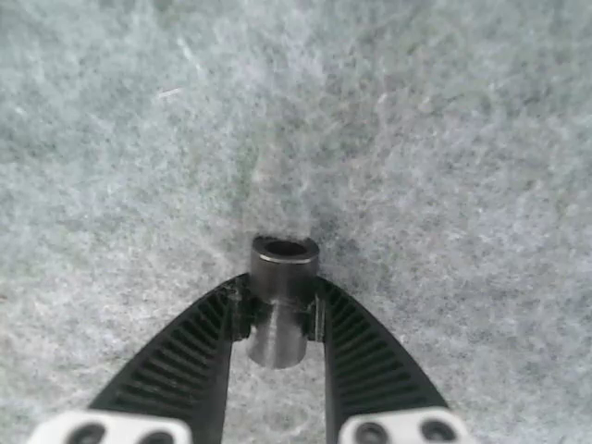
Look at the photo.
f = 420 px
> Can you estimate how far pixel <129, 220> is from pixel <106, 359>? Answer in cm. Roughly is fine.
5 centimeters
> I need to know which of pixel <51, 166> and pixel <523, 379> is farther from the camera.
Pixel <523, 379>
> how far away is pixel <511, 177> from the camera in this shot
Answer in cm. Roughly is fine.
11 centimeters
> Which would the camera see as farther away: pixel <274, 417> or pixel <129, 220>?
Pixel <274, 417>
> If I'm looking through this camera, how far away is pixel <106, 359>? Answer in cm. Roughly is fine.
14 centimeters
